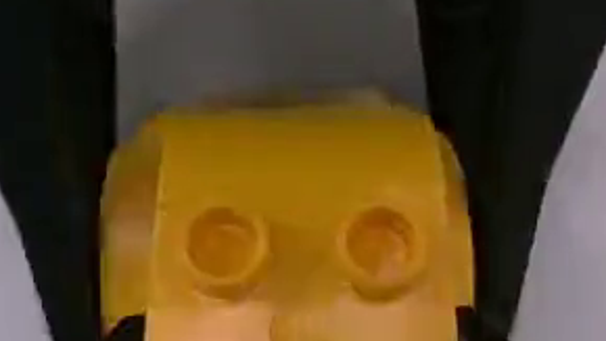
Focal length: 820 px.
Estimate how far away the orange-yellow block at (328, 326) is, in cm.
8.5
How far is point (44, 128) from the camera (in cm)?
10.6
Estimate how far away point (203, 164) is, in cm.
9.3
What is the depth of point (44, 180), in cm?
10.9
